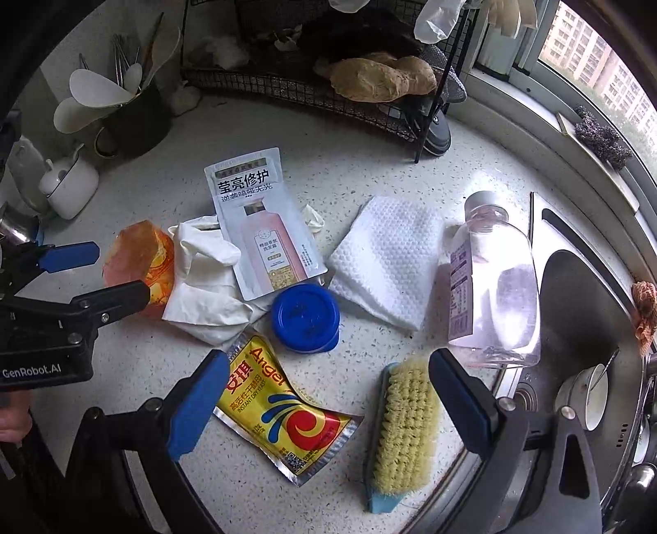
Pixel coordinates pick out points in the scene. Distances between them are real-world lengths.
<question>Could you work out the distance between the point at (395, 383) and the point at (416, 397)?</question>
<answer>approx. 1.6 cm</answer>
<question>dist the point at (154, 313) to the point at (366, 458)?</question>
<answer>approx. 17.5 cm</answer>
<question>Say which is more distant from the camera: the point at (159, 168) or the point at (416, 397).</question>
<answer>the point at (159, 168)</answer>
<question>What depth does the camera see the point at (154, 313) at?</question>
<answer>approx. 14.2 cm</answer>
